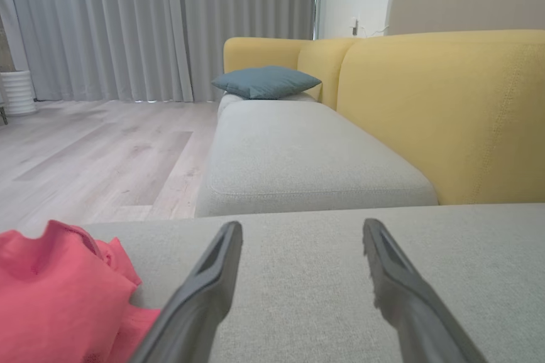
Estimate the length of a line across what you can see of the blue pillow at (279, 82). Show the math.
True size ~ 63.8 cm
Opposite edges: (212, 82), (320, 82)
Size in the image = 320 - 212 = 108 px
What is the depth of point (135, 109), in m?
2.959
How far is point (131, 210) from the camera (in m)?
1.215
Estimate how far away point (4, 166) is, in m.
1.552
